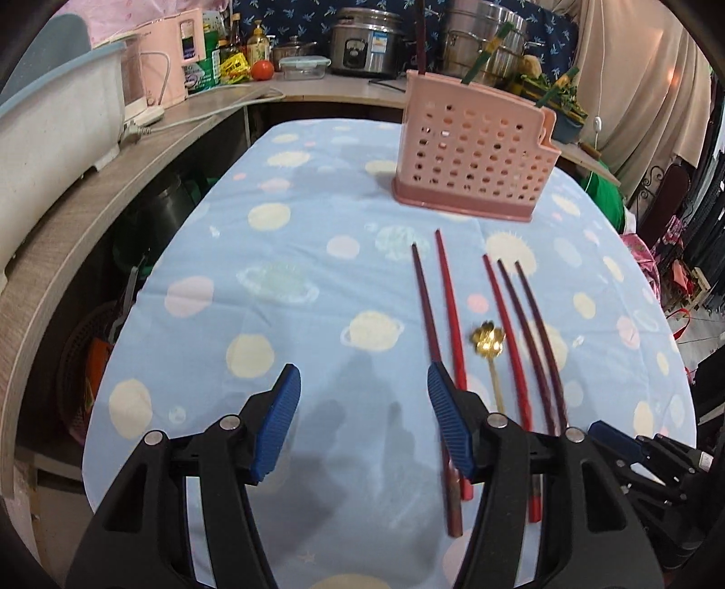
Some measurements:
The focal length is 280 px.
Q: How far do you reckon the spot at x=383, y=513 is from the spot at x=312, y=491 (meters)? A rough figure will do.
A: About 0.04 meters
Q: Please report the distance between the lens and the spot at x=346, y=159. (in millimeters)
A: About 359 millimeters
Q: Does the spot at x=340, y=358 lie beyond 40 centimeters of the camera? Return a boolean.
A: False
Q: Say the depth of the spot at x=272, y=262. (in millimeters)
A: About 230 millimeters
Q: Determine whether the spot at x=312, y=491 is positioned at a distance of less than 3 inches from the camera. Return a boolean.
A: False
